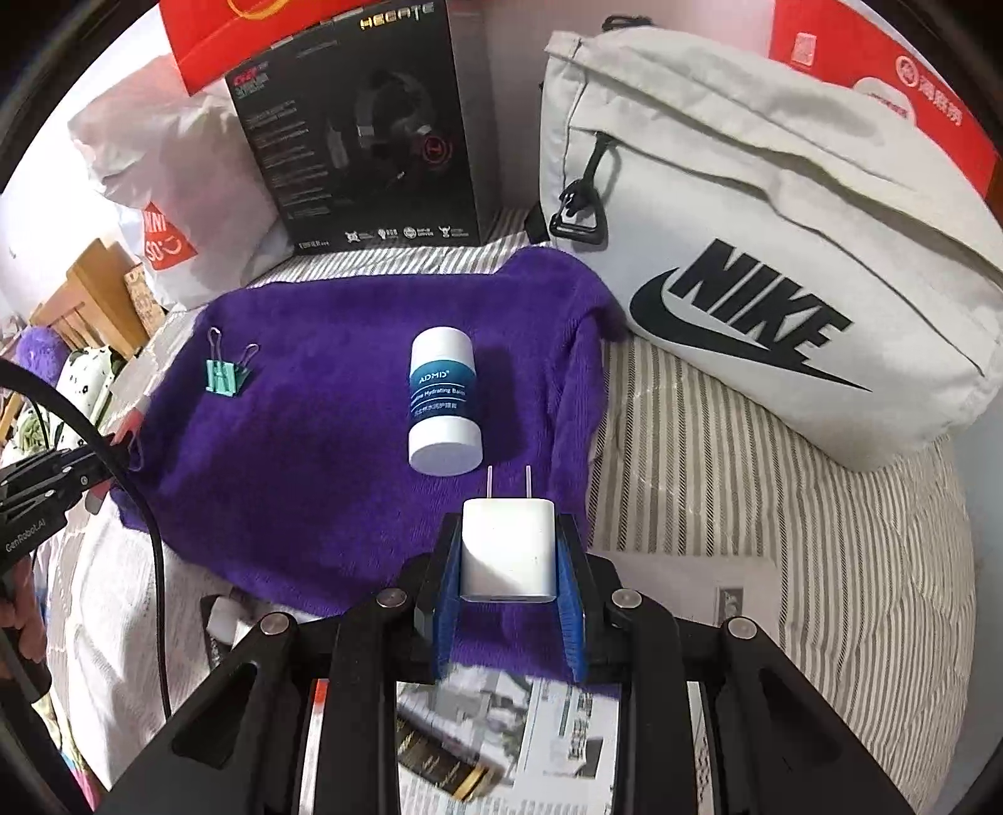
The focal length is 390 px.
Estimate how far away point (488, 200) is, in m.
0.310
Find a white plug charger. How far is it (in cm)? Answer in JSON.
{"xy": [507, 548], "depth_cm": 10.2}
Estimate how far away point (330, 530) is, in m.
0.187
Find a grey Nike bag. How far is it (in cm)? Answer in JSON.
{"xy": [771, 251], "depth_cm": 13.8}
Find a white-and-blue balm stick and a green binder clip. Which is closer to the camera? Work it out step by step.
White-and-blue balm stick: pixel (443, 402), depth ≈ 18.1 cm
Green binder clip: pixel (225, 375), depth ≈ 24.0 cm
Depths: 18.1 < 24.0
Answer: white-and-blue balm stick
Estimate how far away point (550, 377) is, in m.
0.222
